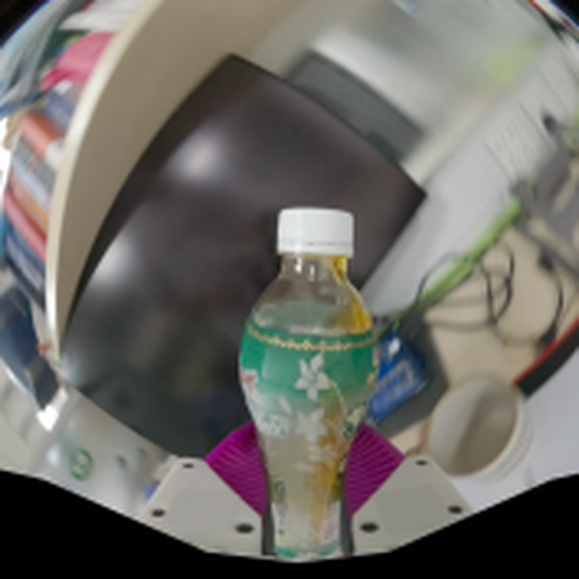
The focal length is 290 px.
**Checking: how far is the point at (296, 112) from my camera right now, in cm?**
Approx. 28.6 centimeters

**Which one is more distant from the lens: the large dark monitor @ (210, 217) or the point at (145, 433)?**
The point at (145, 433)

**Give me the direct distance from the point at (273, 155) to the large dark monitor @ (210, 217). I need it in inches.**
Approx. 4.0 inches

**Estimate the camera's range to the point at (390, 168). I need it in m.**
Approx. 0.311 meters

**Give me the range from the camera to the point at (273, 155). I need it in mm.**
Approx. 300 millimeters

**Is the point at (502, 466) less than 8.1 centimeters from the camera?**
No

